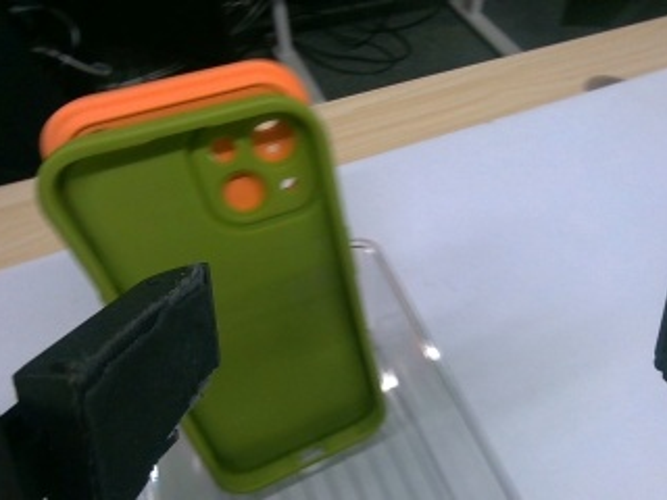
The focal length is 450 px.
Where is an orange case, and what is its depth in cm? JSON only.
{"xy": [117, 109], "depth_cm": 12.0}
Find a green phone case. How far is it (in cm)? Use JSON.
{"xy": [194, 186], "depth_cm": 13.3}
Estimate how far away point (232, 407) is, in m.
0.18
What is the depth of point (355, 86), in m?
1.50
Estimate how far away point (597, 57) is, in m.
0.44
